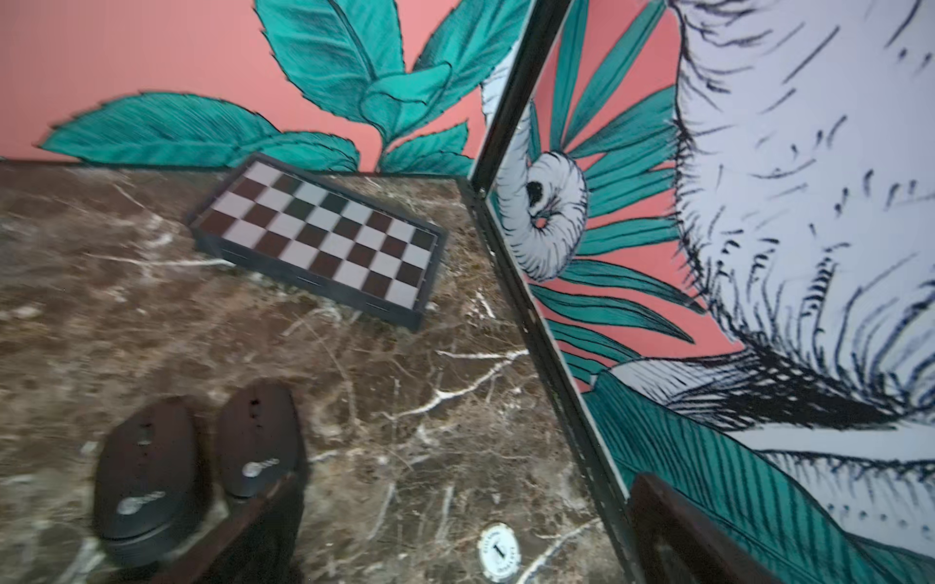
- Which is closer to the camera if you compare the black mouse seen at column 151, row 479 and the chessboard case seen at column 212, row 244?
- the black mouse
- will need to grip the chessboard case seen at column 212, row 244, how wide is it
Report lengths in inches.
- 5.0 inches
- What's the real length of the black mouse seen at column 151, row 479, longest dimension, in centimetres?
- 9.5 centimetres
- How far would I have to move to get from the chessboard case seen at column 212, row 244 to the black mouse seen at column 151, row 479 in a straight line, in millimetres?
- 202 millimetres
